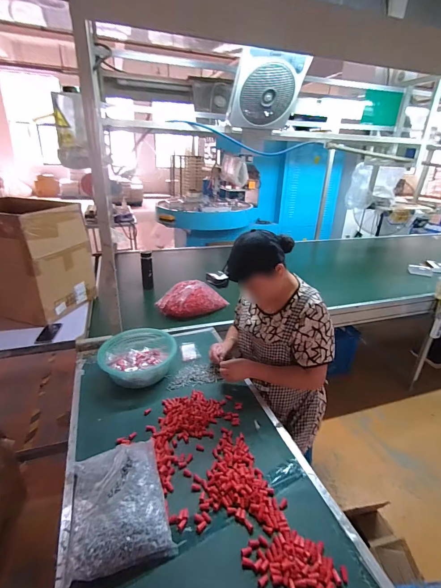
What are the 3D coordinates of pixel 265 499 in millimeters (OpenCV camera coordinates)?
(109, 491, 715)

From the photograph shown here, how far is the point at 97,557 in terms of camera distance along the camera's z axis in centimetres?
58.3

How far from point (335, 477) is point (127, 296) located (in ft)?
6.299

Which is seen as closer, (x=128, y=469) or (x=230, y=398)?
(x=128, y=469)

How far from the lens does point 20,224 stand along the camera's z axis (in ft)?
3.958

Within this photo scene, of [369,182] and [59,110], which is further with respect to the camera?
[369,182]

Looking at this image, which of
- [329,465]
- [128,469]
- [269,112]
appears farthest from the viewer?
[329,465]

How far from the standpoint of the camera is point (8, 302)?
4.807 ft

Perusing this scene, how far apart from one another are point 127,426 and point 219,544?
411 millimetres

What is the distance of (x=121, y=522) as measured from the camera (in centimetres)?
62.4

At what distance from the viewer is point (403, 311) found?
2083mm

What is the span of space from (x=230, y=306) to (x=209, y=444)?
0.858 metres

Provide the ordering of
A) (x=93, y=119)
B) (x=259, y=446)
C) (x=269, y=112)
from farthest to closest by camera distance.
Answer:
(x=269, y=112)
(x=93, y=119)
(x=259, y=446)

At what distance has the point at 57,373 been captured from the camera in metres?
2.276

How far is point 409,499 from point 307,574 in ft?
4.170

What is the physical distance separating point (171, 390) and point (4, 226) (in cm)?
102.0

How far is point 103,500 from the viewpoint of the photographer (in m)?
0.663

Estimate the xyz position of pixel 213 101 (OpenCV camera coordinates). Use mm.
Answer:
(-44, -1222, 1897)

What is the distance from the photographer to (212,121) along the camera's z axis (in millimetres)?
1933

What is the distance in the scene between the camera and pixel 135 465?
2.403ft

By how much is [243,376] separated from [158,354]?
332 millimetres

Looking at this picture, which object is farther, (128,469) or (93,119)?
(93,119)

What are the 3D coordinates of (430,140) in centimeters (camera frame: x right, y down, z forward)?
(137.7, -100.6, 195.6)
